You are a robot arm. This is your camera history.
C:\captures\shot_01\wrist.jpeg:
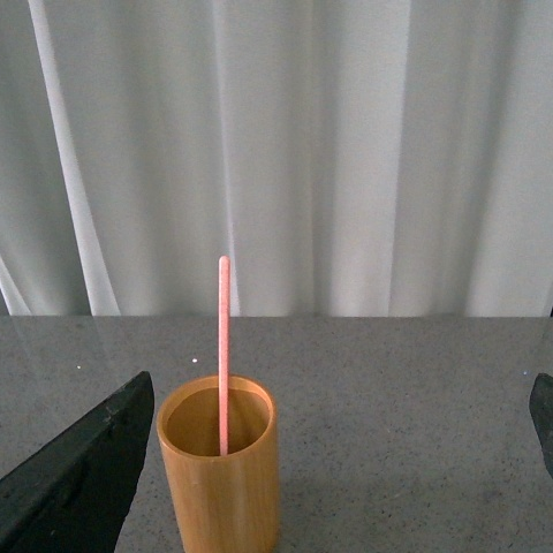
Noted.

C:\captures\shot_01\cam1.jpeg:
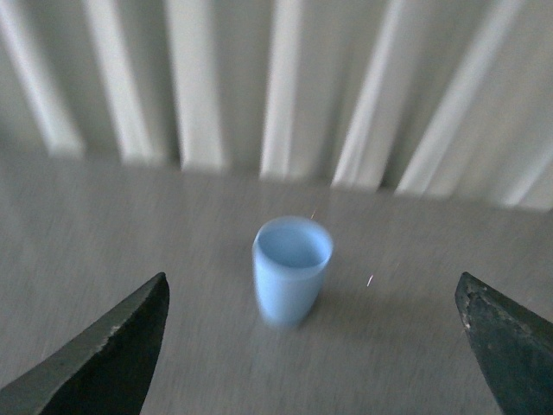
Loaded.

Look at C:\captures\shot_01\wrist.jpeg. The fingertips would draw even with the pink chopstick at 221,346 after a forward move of 19.0cm.
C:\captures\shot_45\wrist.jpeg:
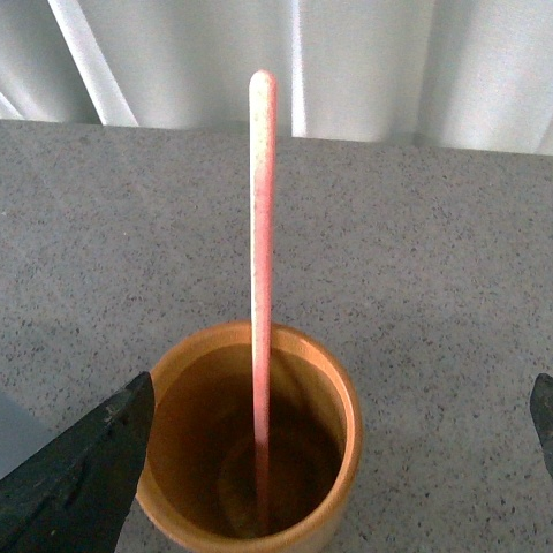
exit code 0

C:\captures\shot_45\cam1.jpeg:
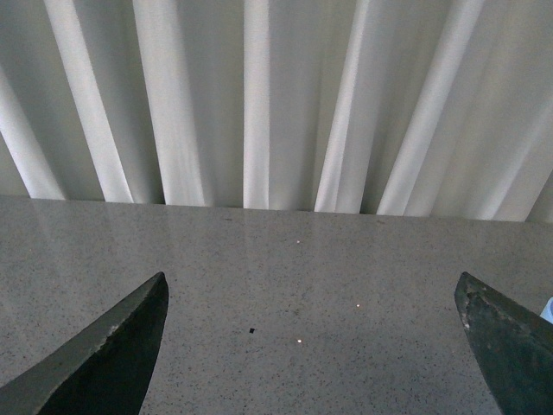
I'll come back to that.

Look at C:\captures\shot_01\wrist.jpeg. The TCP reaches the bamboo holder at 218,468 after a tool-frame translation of 5.6cm to the left, 16.9cm down and 10.9cm forward.
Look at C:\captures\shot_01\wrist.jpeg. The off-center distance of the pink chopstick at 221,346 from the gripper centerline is 6.2cm to the left.
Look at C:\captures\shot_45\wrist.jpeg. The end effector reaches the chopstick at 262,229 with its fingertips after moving 1.9cm to the left, 1.1cm up and 6.0cm forward.
